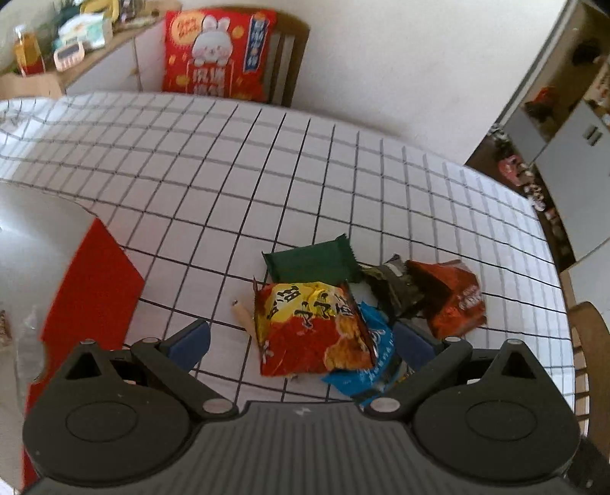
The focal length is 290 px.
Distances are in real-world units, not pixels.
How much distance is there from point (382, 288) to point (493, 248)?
0.220 m

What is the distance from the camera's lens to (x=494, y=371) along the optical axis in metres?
0.063

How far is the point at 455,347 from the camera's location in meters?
0.085

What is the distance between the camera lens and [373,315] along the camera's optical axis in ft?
0.761

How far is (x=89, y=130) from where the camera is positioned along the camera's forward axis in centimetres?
32.4

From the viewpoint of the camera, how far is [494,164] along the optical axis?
1831 mm

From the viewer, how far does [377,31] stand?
70.0 centimetres

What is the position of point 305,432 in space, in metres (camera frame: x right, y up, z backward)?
(0.001, -0.036, -0.050)

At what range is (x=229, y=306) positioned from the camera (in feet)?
0.814

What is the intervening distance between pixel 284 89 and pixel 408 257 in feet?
2.692

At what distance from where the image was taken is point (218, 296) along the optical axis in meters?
0.251

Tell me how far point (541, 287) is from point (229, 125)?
1.759ft

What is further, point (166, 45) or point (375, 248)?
point (166, 45)

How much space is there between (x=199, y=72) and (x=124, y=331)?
829 mm

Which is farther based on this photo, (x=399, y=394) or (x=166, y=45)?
(x=166, y=45)

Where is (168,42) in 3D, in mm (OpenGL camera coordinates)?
(-419, 663, -639)

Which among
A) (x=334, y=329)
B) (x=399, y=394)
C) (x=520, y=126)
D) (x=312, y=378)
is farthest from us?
(x=520, y=126)

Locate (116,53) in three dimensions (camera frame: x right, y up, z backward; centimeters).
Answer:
(-46.8, 50.4, -46.6)

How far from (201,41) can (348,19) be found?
0.468 m

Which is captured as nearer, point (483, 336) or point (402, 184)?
point (483, 336)

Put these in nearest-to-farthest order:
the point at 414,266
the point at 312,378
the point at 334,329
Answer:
the point at 334,329
the point at 312,378
the point at 414,266

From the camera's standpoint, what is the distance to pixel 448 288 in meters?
0.242

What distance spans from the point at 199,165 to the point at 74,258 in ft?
0.711
